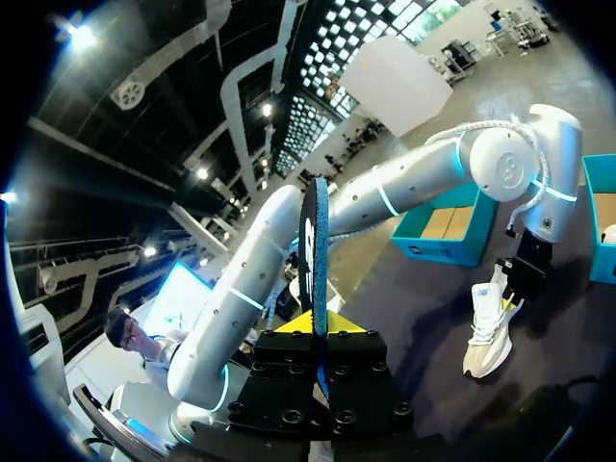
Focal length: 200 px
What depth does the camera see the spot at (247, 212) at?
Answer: 748.6 cm
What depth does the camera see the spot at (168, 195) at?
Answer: 498.3 cm
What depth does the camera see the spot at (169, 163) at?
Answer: 422.2 cm
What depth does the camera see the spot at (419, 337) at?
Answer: 53.4 cm
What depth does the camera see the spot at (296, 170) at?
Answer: 728.0 cm
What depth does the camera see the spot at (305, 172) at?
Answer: 727.7 cm
